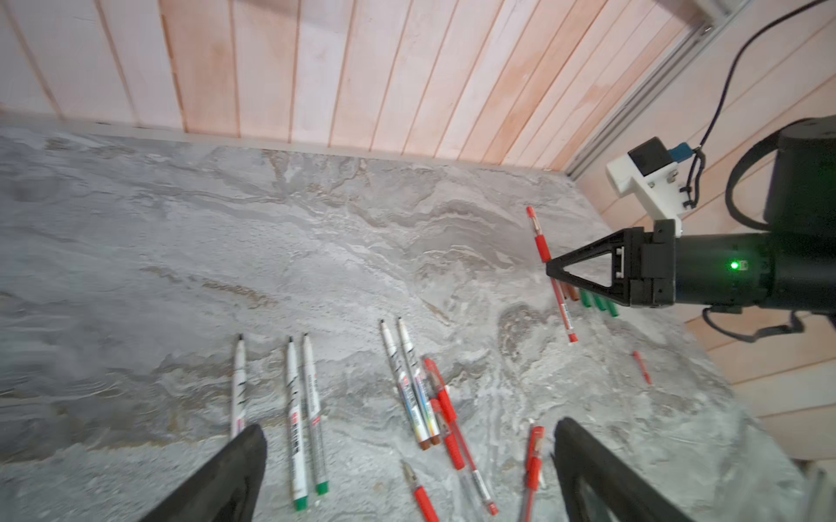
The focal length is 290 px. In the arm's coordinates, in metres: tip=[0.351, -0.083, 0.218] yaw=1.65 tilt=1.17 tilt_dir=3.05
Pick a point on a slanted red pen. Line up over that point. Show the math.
Slanted red pen: pixel (448, 412)
Going straight down, the gripper lands at: (324, 483)
Gap right in the picture ≈ 0.117 m
Gap up in the picture ≈ 0.060 m
Picture right, in the arm's axes = (cos(yaw), sin(yaw)) = (cos(1.65), sin(1.65)) = (-0.079, 0.997)
Picture up, in the arm's axes = (-sin(yaw), cos(yaw)) = (-0.997, -0.079)
Move = gap right × picture right + gap up × picture up = 0.117 × (-0.079, 0.997) + 0.060 × (-0.997, -0.079) = (-0.069, 0.112) m
Goal = tip + move = (0.351, -0.083) + (-0.069, 0.112) = (0.282, 0.029) m
Length of the move = √((-0.069)² + 0.112²) = 0.132 m
Lined up already (within 0.02 m)? 0.132 ≥ 0.02, so no
